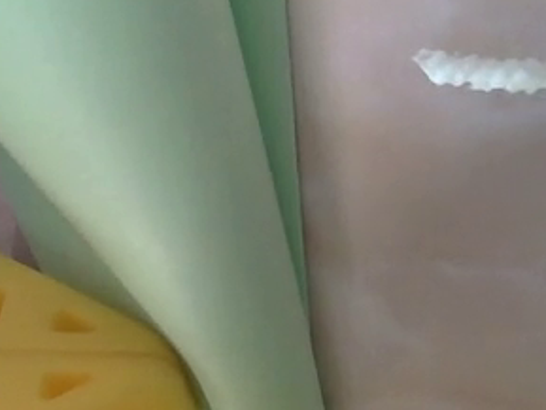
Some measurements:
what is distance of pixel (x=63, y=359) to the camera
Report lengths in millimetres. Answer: 84 millimetres
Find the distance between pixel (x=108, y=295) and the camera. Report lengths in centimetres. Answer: 10.0 centimetres
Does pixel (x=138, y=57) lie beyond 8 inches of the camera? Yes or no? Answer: No
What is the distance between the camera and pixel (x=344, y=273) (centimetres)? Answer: 7.6 centimetres
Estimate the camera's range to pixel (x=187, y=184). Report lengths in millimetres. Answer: 82 millimetres
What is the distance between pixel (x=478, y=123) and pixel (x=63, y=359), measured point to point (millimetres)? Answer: 52 millimetres
